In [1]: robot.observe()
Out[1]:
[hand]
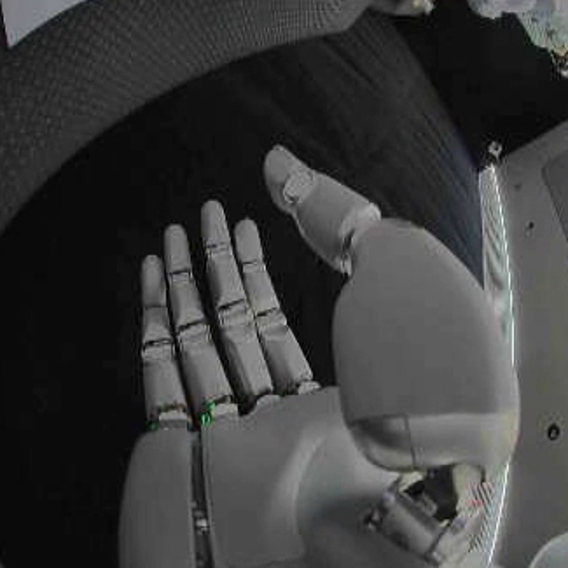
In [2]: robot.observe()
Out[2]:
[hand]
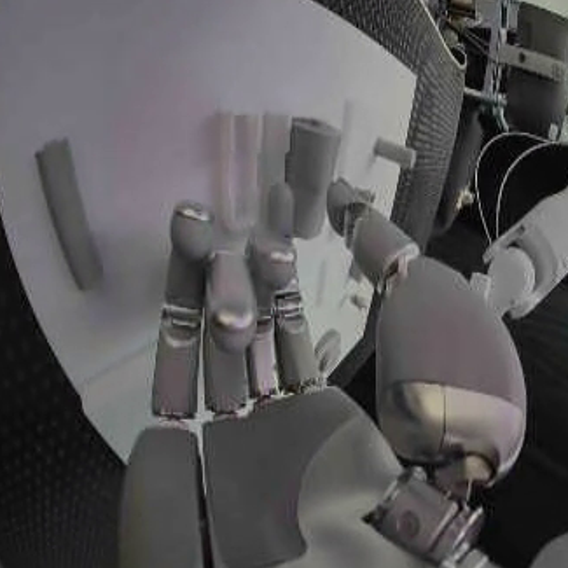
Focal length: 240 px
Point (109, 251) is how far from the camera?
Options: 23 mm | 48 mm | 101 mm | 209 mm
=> 101 mm
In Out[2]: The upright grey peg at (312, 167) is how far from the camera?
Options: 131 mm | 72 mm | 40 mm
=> 131 mm
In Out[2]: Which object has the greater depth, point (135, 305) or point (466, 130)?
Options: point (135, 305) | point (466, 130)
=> point (466, 130)
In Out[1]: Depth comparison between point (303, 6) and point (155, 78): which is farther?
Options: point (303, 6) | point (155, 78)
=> point (303, 6)
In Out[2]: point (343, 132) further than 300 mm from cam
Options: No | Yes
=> No
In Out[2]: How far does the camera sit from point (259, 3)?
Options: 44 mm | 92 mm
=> 92 mm
